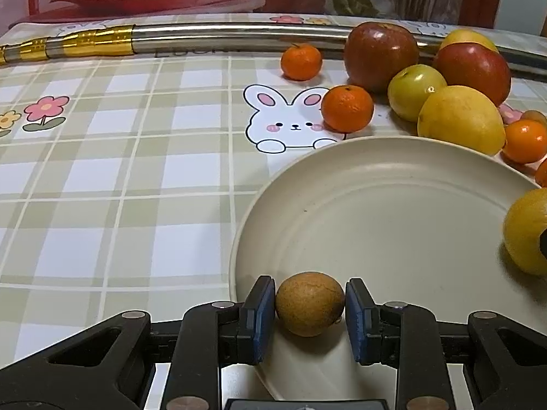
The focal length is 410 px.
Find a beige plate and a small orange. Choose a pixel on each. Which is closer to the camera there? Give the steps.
Beige plate: at (403, 214), depth ≈ 22.7 cm
Small orange: at (346, 106), depth ≈ 27.9 cm
Compare the depths: 22.7 < 27.9
Closer: beige plate
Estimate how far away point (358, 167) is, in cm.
24.0
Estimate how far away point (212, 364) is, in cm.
7.5
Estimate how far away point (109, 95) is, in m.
0.308
